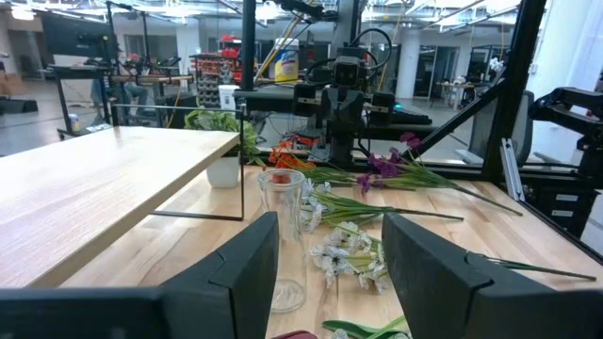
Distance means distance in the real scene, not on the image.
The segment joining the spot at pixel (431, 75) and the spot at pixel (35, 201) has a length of 4019mm.
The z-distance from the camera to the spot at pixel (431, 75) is 3651mm.
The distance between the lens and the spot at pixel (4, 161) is 294mm.
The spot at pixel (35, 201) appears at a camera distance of 218mm.
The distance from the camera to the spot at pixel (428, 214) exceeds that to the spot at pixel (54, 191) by 322mm.
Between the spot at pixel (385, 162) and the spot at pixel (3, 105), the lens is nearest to the spot at pixel (385, 162).
